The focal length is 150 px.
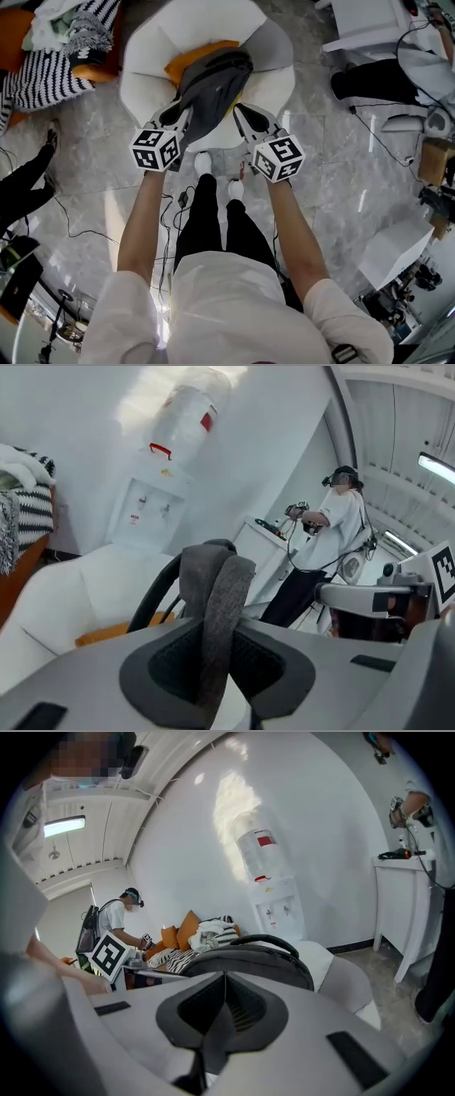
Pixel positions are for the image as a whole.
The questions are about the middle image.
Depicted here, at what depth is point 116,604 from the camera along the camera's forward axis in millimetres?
403

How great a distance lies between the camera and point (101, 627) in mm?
358

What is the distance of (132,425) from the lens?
1.716 feet

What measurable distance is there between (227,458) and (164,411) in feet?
1.817

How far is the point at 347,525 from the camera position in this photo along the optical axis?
78.8 cm

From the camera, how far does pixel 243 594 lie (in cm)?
9.8

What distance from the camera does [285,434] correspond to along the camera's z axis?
1060 mm

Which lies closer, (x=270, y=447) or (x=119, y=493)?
(x=119, y=493)

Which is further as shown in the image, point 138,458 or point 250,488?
point 250,488

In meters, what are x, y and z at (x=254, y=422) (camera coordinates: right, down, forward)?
(0.215, -0.889, 0.869)

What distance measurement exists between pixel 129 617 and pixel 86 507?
66.1 cm

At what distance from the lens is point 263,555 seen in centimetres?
118.0

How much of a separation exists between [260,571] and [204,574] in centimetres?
112.7

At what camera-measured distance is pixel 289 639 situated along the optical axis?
7.1cm

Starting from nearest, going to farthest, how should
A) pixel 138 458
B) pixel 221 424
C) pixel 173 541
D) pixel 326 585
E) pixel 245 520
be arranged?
pixel 326 585
pixel 138 458
pixel 221 424
pixel 173 541
pixel 245 520

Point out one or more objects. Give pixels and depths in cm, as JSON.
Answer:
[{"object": "backpack strap", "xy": [223, 590], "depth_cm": 9.6}]

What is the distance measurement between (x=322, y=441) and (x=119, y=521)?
2.456 metres

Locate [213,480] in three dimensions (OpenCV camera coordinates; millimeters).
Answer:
(-85, -463, 959)
